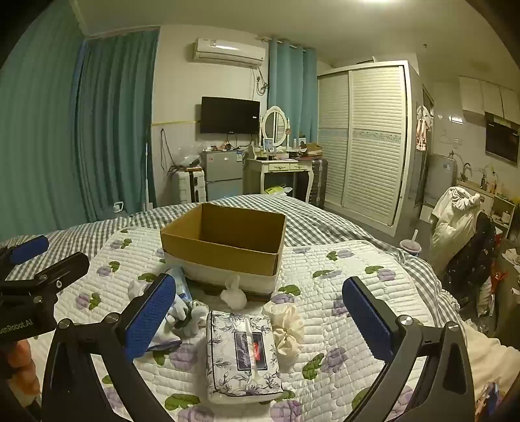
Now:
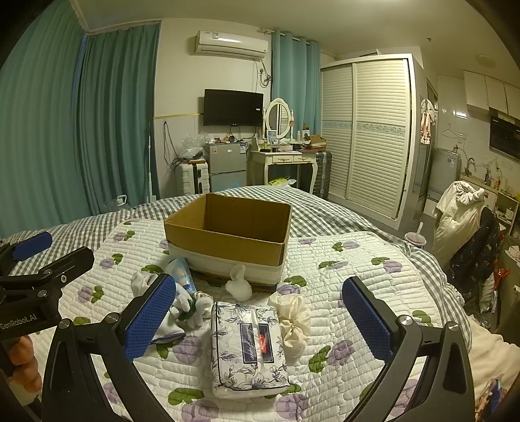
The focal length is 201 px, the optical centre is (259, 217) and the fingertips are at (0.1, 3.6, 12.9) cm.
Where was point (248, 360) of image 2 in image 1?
[242, 367]
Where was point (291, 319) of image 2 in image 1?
[284, 328]
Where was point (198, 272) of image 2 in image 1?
[194, 281]
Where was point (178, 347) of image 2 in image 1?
[174, 354]
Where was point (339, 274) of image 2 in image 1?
[332, 283]
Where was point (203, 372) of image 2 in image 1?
[199, 379]
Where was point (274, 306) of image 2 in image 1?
[267, 315]
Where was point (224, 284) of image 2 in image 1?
[219, 293]
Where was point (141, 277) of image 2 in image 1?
[138, 285]
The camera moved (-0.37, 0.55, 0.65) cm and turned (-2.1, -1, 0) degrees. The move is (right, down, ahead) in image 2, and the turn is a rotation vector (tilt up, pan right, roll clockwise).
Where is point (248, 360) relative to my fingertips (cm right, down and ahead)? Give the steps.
In image 1: (242, 367)
Lens distortion: too large to triangulate
Depth ≈ 17.2 cm
Right of the camera ≈ -1.2 cm
Down from the camera ≈ 15.0 cm
From the fingertips = (right, down, depth) − fingertips = (-1.2, 15.0, 17.2) − (0.1, 3.6, 12.9) = (-1.3, 11.4, 4.3) cm
Between the fingers? no
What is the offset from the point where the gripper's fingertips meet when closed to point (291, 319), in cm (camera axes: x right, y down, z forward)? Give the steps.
In image 1: (284, 328)
Lens distortion: too large to triangulate
Depth ≈ 25.3 cm
Right of the camera ≈ 4.4 cm
Down from the camera ≈ 14.3 cm
From the fingertips = (right, down, depth) − fingertips = (4.4, 14.3, 25.3) − (0.1, 3.6, 12.9) = (4.3, 10.7, 12.4) cm
Between the fingers? no
